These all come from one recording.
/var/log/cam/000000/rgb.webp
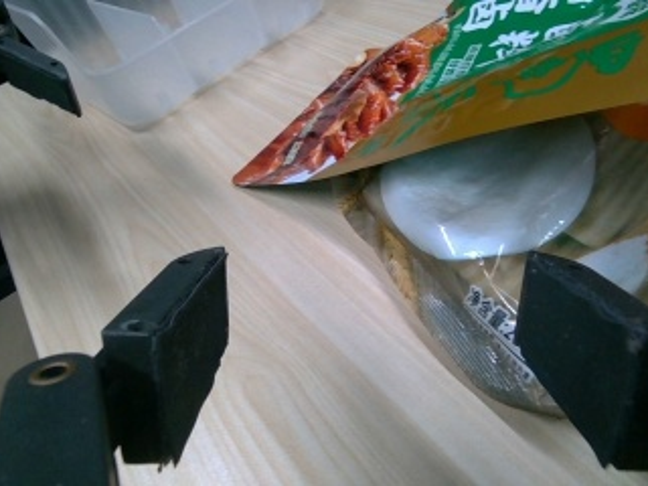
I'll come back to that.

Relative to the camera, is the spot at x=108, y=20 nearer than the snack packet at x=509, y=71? Nope.
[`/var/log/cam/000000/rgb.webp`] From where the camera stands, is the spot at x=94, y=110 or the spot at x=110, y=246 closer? The spot at x=110, y=246.
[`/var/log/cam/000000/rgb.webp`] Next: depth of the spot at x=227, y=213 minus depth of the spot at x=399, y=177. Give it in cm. 5.9cm.
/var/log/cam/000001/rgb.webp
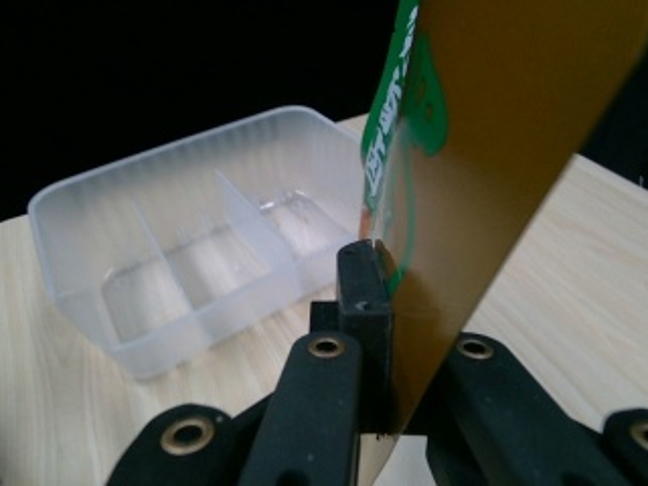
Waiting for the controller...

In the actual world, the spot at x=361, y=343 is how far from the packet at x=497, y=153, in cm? 4.4cm.
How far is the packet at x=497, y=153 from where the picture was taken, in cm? 4.8cm.
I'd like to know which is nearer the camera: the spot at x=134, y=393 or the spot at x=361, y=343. The spot at x=361, y=343.
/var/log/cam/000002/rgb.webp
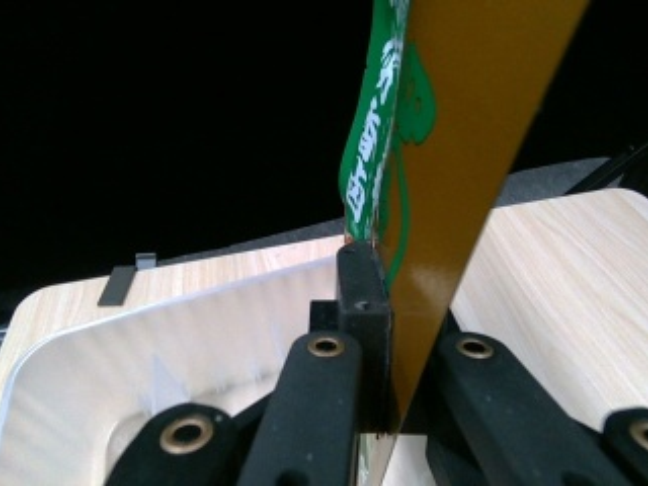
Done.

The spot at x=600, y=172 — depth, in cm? 122.1cm.
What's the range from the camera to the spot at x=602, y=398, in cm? 29.5cm.
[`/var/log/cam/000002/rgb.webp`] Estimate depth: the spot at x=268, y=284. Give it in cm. 27.2cm.
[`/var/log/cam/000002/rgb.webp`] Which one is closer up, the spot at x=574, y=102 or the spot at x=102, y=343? The spot at x=102, y=343.
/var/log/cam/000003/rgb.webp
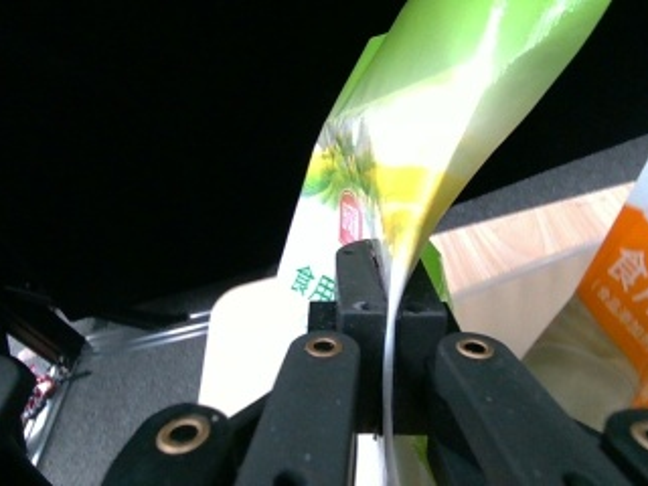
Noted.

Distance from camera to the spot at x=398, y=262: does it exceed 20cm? Nope.
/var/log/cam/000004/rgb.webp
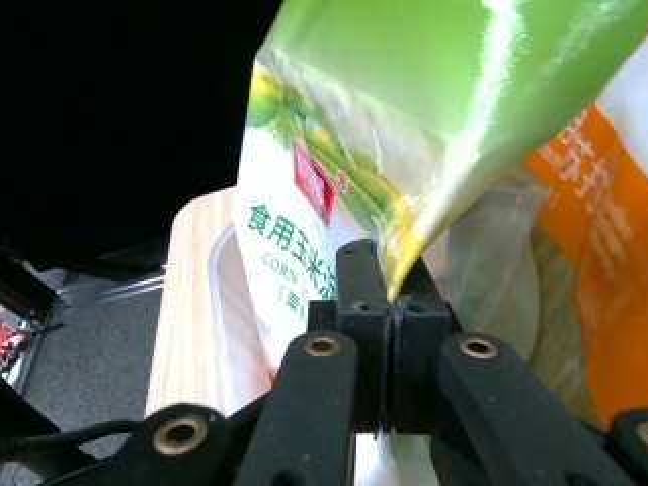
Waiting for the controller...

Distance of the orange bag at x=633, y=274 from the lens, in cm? 9.5cm.
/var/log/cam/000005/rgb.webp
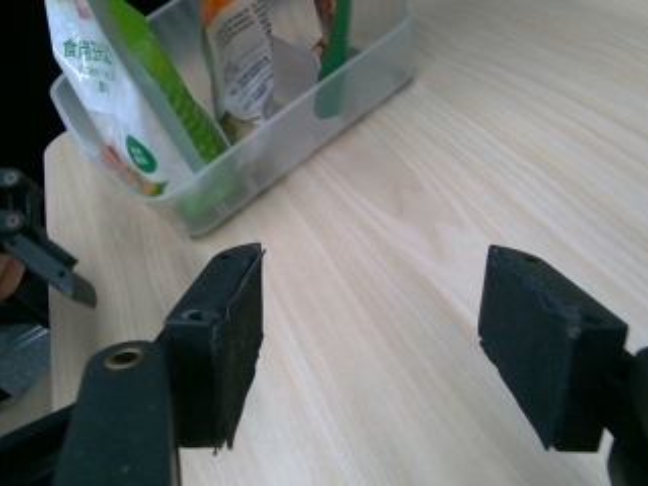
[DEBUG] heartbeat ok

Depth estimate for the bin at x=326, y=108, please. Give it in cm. 29.6cm.
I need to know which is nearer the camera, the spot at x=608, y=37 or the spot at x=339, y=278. The spot at x=339, y=278.
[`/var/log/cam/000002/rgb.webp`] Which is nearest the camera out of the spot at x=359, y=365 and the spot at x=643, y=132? The spot at x=359, y=365.
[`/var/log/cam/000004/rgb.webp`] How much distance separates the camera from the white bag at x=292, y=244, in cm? 16.4cm.
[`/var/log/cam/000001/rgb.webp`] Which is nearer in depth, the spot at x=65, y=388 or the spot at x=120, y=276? The spot at x=65, y=388.
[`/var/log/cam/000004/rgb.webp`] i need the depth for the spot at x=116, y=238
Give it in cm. 107.2cm.
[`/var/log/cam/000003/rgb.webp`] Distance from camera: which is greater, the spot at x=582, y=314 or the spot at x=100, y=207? The spot at x=100, y=207.
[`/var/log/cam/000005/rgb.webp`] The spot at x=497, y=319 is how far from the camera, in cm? 9.4cm.
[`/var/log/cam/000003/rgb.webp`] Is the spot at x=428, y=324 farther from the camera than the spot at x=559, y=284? Nope.
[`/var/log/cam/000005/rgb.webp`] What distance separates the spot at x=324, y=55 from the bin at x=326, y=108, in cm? 3.4cm.
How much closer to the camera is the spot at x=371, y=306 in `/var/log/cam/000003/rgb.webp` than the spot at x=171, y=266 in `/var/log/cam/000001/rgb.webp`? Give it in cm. 30.3cm.
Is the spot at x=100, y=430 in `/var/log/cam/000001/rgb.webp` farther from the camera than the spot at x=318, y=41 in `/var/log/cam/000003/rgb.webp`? Nope.
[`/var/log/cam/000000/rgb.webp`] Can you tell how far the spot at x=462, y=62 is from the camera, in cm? 21.7cm.
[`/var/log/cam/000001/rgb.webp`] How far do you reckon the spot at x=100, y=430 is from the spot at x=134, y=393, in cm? 2.9cm.
